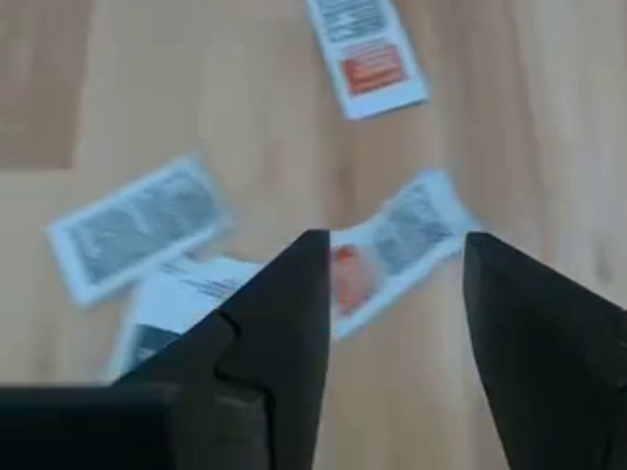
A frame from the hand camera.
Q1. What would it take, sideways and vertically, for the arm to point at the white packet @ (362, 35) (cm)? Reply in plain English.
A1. The in-plane displacement between the gripper axis and the white packet @ (362, 35) amounts to 0.2 cm left and 1.2 cm up.

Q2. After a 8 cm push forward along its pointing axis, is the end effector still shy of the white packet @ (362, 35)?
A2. yes

